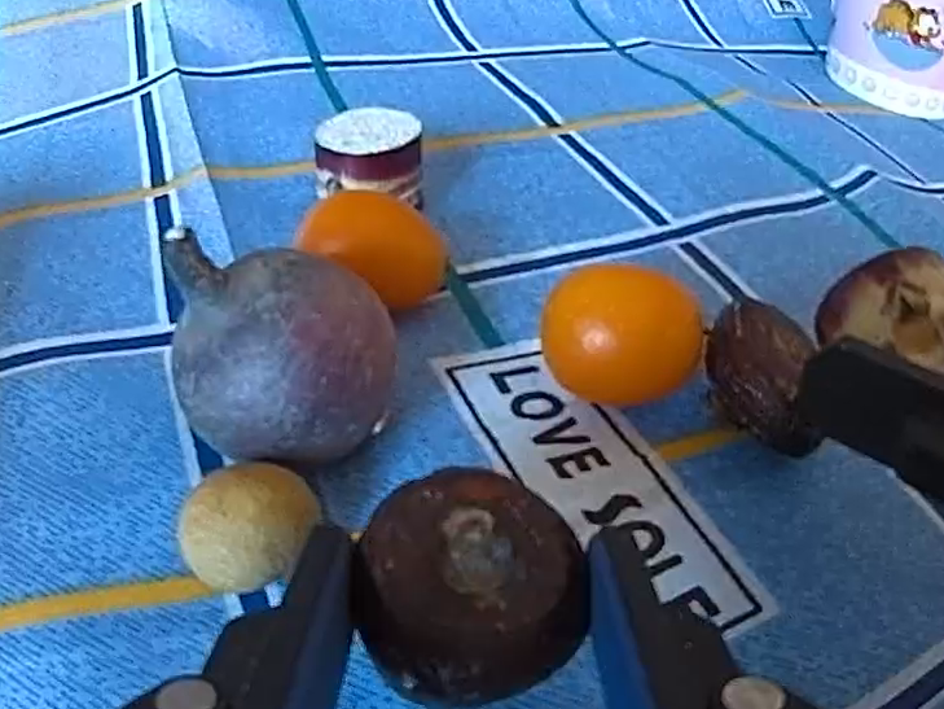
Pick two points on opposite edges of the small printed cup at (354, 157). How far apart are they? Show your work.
Actual size ≈ 3.2 cm
Endpoints: (315, 157), (421, 157)
Size in the image = 421 − 315 = 106 px
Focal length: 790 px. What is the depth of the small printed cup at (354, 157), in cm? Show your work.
Depth = focal length × actual size / size in the image = 790 × 3.2 / 106 = 23.8 cm
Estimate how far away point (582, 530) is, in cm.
16.3
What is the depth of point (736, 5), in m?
0.440
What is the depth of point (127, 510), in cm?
15.8
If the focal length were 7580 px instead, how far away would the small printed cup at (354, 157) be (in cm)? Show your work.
Depth = focal length × actual size / size in the image = 7580 × 3.2 / 106 = 228.8 cm
